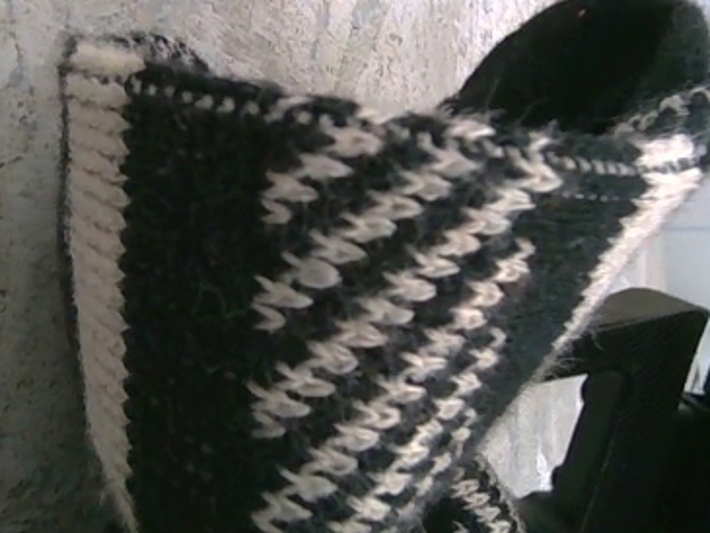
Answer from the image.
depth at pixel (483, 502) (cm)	10.9
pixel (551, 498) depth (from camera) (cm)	17.4
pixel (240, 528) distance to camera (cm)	6.2
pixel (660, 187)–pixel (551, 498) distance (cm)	12.7
